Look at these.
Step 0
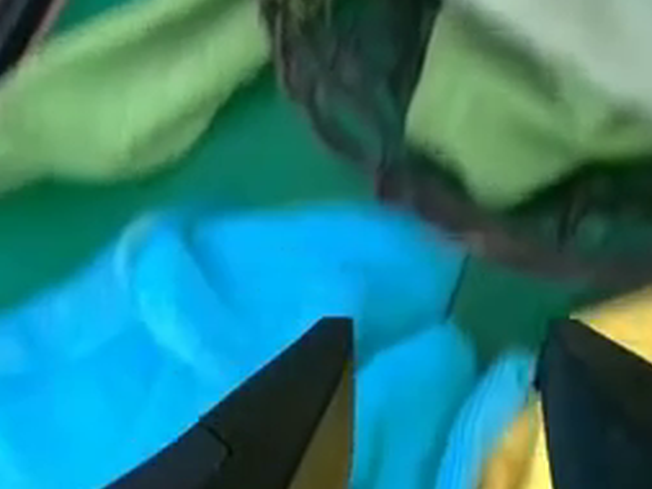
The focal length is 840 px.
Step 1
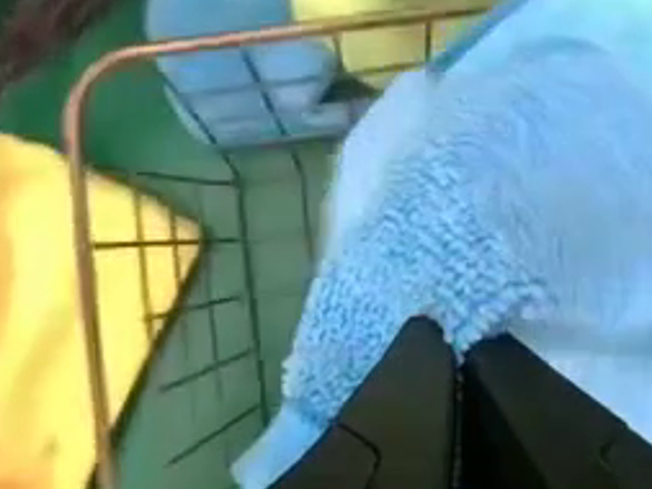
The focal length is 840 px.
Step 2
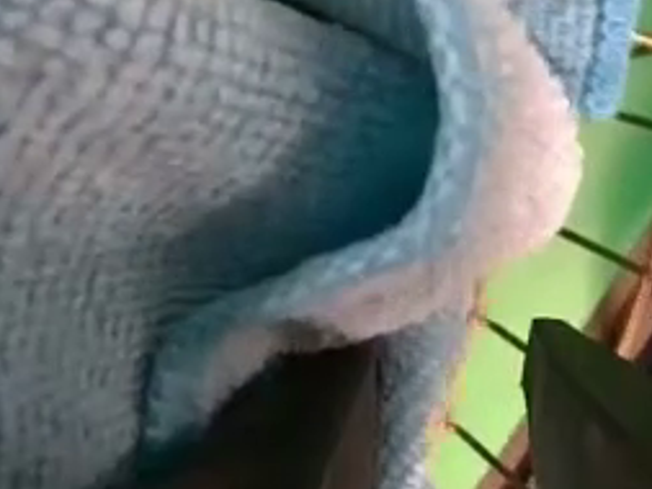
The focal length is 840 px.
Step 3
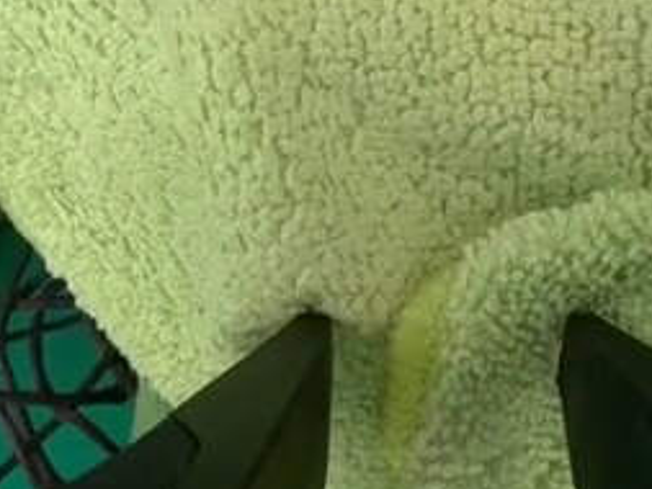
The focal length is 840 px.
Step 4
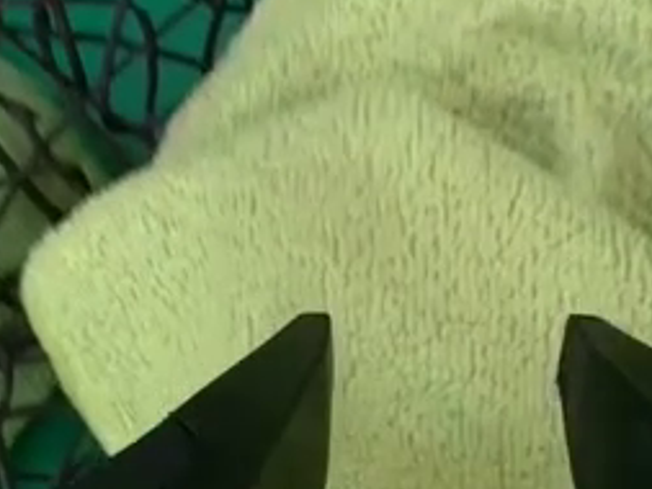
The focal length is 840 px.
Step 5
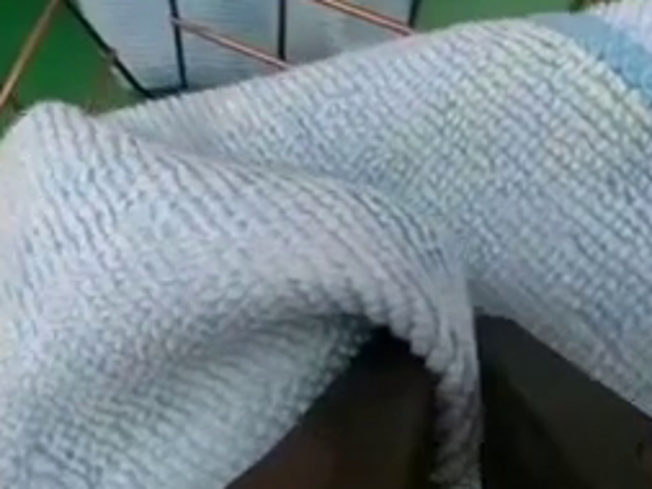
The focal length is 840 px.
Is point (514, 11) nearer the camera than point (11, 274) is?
no

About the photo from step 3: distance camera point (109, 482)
6.5 centimeters

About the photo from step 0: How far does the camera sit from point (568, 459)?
9.2 centimeters

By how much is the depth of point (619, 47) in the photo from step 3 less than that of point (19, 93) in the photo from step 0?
32.6 centimeters

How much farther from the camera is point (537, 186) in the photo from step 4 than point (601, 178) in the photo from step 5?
5.0 centimeters

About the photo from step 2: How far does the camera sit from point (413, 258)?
8.0 centimeters

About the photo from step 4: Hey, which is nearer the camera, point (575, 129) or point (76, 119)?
point (575, 129)

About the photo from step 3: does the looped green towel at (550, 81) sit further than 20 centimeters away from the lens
no

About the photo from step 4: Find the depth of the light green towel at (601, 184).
15.3 centimeters

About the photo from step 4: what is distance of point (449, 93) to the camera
16.3 centimeters

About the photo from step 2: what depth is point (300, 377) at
8.5 centimeters

